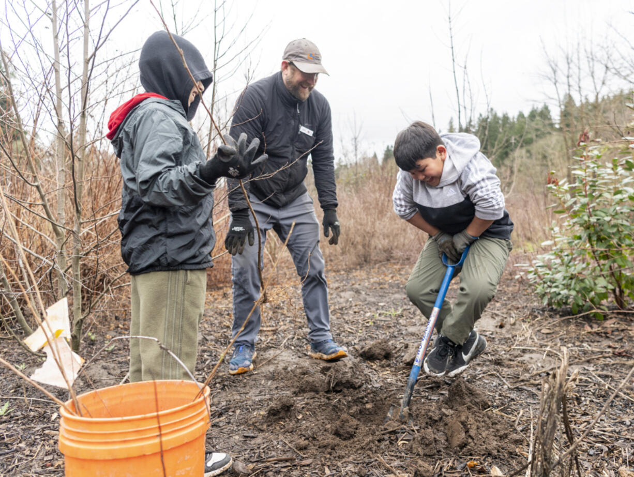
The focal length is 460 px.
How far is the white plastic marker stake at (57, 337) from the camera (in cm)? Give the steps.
Opposite edges: (47, 308), (68, 387)
Real span: about 25.7 cm
Apparent span = sqrt((68 - 47)^2 + (387 - 308)^2) = 82 px
Depth = focal length * real span / apparent span = 460 * 25.7 / 82 = 144.2 cm
